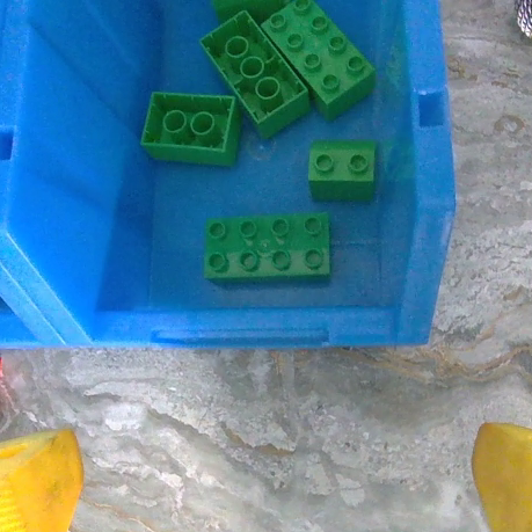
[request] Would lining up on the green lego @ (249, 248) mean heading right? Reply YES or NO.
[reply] NO
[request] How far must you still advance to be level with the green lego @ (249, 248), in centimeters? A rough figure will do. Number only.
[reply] 14
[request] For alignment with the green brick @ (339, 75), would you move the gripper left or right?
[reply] right
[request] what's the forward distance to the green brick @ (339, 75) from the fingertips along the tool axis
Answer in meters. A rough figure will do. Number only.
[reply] 0.19
